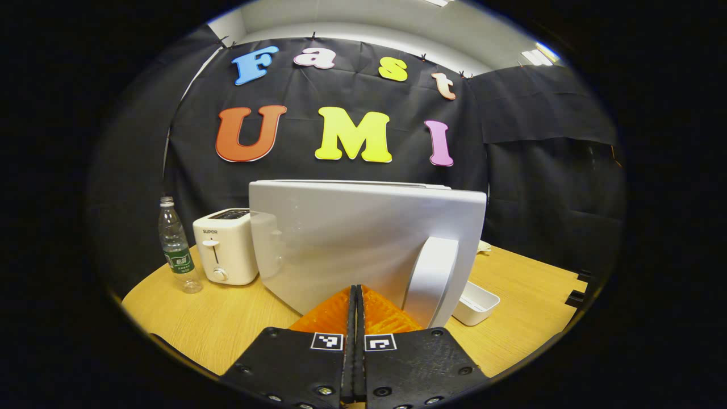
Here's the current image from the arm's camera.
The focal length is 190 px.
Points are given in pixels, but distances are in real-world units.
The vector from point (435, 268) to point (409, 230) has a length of 3.8 centimetres.
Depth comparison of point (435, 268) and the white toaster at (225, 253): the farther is the white toaster at (225, 253).
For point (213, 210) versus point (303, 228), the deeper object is point (213, 210).
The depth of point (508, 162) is 76.7 centimetres.
